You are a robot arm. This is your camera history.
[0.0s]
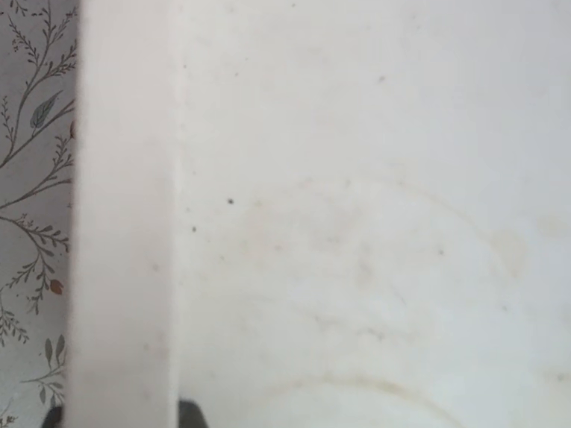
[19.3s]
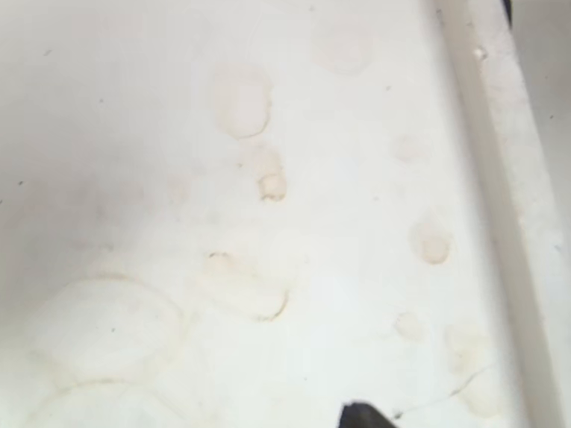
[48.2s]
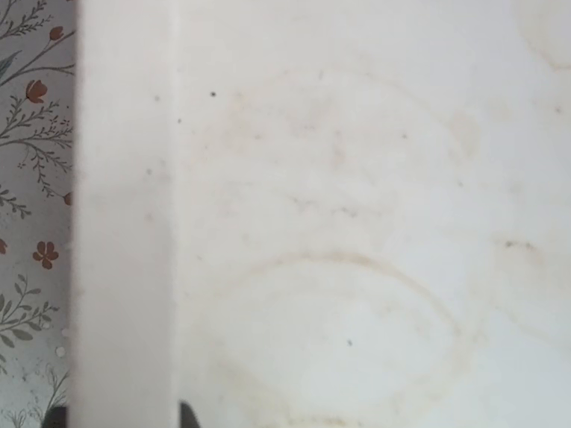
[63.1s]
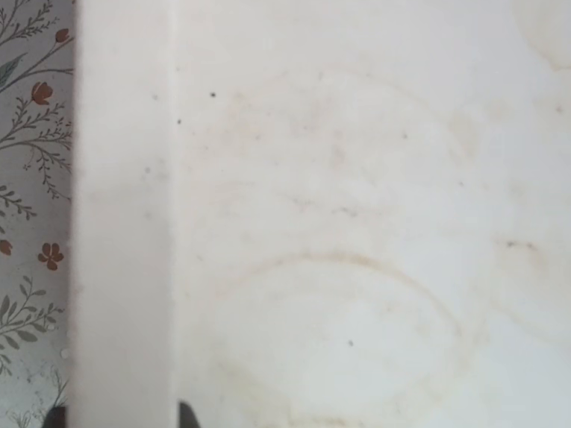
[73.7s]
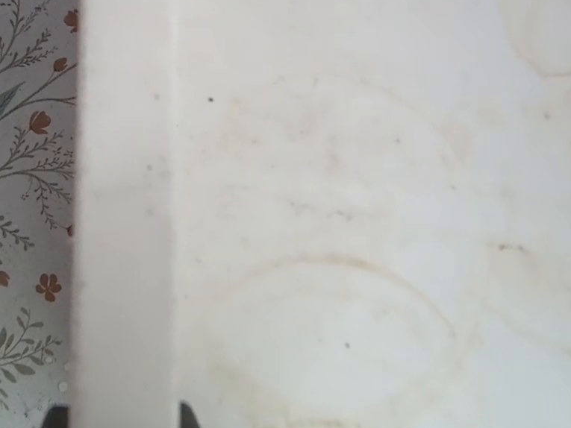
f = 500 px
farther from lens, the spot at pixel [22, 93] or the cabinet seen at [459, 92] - the spot at pixel [22, 93]
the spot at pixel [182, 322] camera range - 11.0 cm
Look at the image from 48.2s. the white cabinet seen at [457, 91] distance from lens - 12.1 cm
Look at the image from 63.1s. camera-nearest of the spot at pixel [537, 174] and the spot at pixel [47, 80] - the spot at pixel [537, 174]
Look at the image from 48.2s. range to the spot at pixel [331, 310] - 11.4 cm
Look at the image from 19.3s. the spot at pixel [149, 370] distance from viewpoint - 15.5 cm
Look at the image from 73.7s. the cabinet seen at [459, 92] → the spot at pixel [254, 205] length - 5.4 cm
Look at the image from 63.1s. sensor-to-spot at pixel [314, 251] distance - 11.6 cm
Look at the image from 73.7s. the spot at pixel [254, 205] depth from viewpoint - 11.4 cm
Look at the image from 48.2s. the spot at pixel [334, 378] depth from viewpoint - 11.4 cm
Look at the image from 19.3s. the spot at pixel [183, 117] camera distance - 16.2 cm
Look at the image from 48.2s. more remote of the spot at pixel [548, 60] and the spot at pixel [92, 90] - the spot at pixel [548, 60]
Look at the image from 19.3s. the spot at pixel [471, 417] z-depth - 18.6 cm
